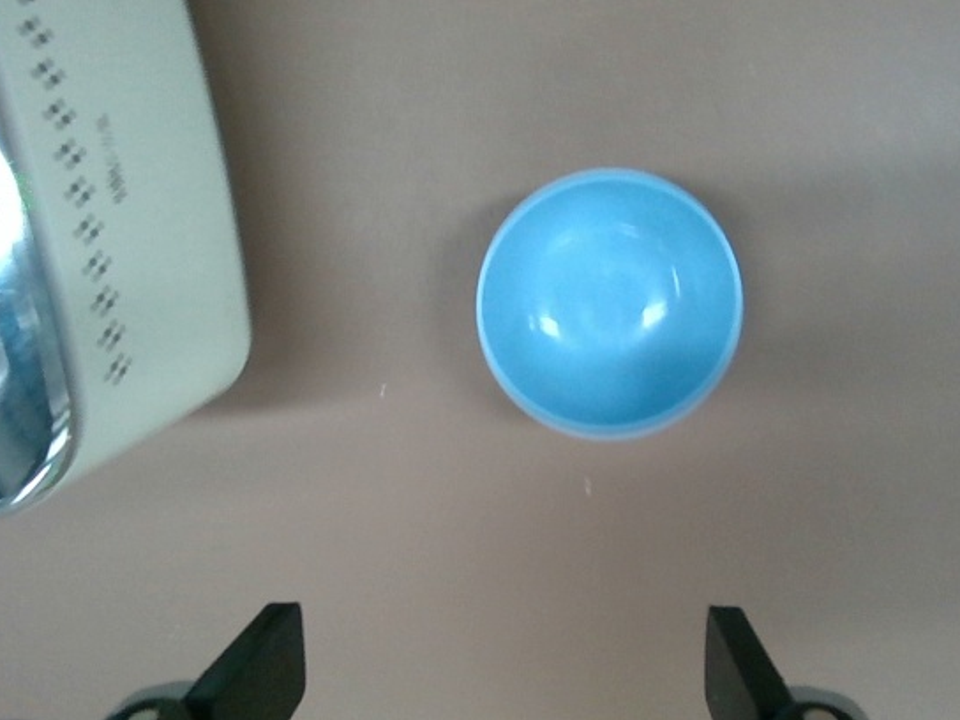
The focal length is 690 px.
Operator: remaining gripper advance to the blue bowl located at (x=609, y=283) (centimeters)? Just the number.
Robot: 22.1
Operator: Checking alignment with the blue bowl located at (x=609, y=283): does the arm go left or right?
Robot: right
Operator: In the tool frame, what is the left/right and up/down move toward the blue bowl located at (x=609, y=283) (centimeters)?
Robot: right 4.4; up 10.1
